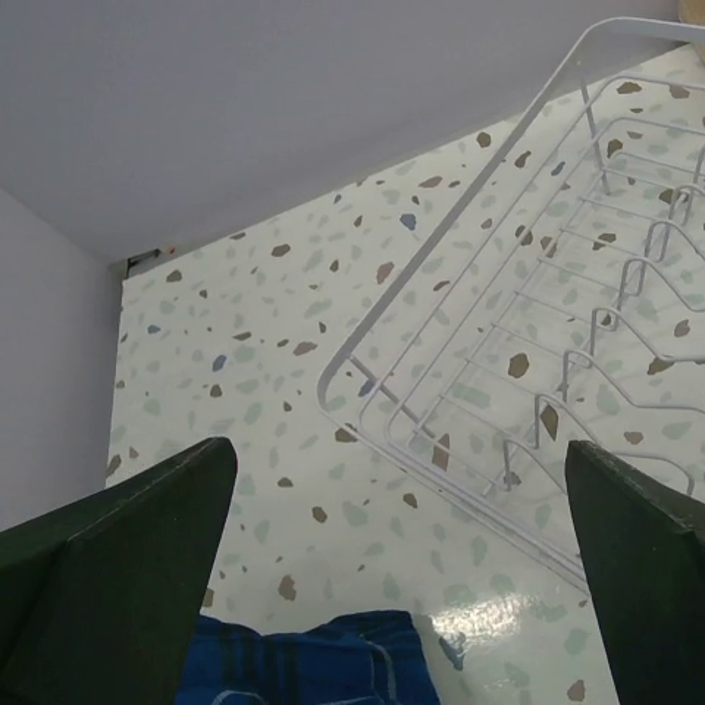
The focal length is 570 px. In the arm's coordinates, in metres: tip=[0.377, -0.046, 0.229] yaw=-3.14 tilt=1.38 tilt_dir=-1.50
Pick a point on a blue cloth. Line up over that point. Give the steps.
Blue cloth: pixel (364, 660)
Spot straight below the gripper: (537, 581)
Offset right in the image ~ -0.074 m
Offset up in the image ~ -0.042 m
Image right, in the arm's axes = (cos(yaw), sin(yaw)) = (cos(-3.14), sin(-3.14)) = (-1.000, -0.002)
Image up, in the arm's axes = (-sin(yaw), cos(yaw)) = (0.002, -1.000)
Move = offset right * image right + offset up * image up = -0.074 * (-1.000, -0.002) + (-0.042) * (0.002, -1.000) = (0.074, 0.042) m
New position = tip + move = (0.377, -0.046) + (0.074, 0.042) = (0.451, -0.004) m
Distance to move = sqrt(0.074**2 + 0.042**2) = 0.085 m
Already lined up (within 0.02 m)? 0.085 >= 0.02, so no
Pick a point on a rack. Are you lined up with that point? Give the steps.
Rack: pixel (645, 301)
Spot straight below the gripper: (537, 581)
Offset right in the image ~ 0.091 m
Offset up in the image ~ 0.174 m
Image right, in the arm's axes = (cos(yaw), sin(yaw)) = (cos(-3.14), sin(-3.14)) = (-1.000, -0.002)
Image up, in the arm's axes = (-sin(yaw), cos(yaw)) = (0.002, -1.000)
Move = offset right * image right + offset up * image up = 0.091 * (-1.000, -0.002) + 0.174 * (0.002, -1.000) = (-0.091, -0.174) m
New position = tip + move = (0.377, -0.046) + (-0.091, -0.174) = (0.286, -0.220) m
Distance to move = sqrt((-0.091)**2 + (-0.174)**2) = 0.196 m
Lined up (within 0.02 m)? 0.196 >= 0.02, so no
